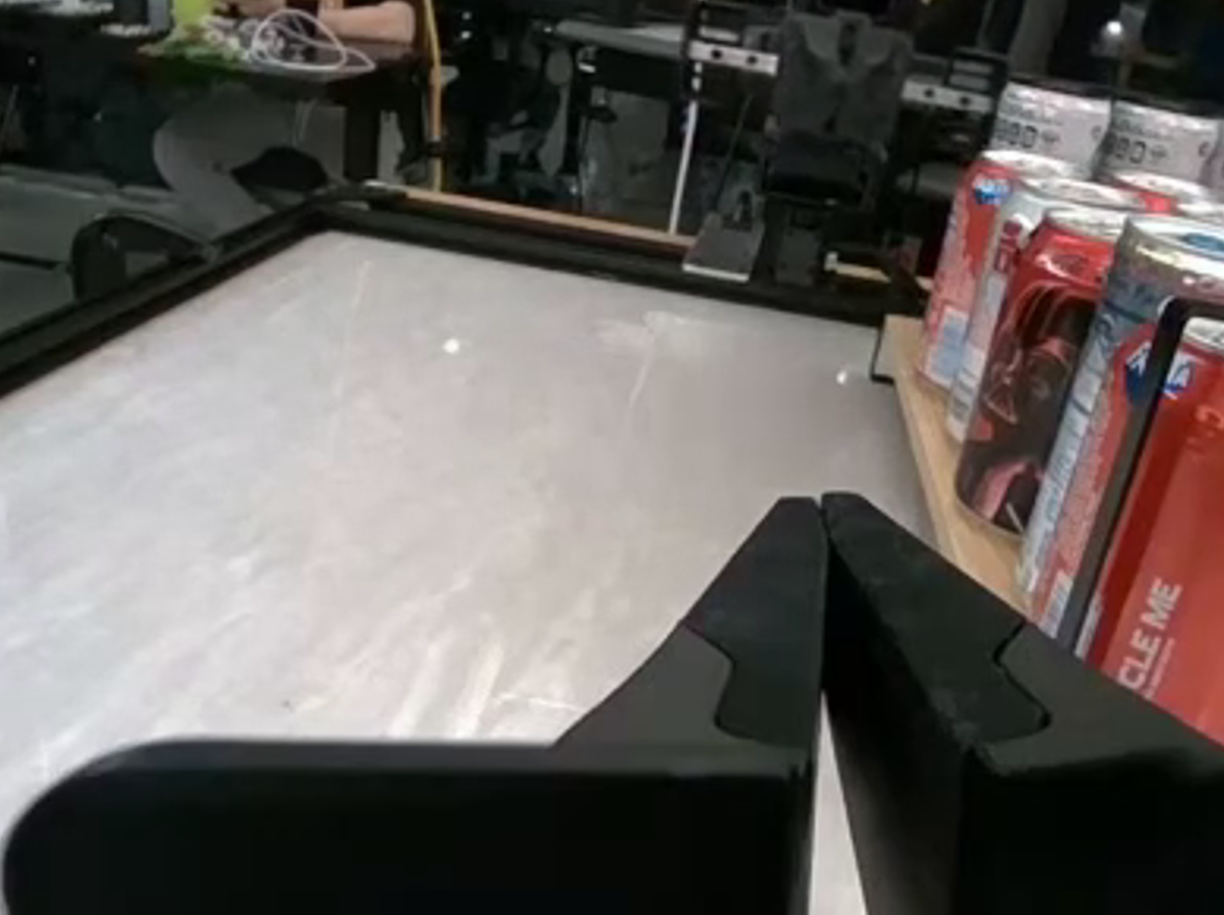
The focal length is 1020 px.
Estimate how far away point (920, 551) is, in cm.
9.0
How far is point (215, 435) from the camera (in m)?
0.47
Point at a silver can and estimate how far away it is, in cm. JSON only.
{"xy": [1162, 139], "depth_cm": 53.2}
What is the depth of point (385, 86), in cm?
241.4
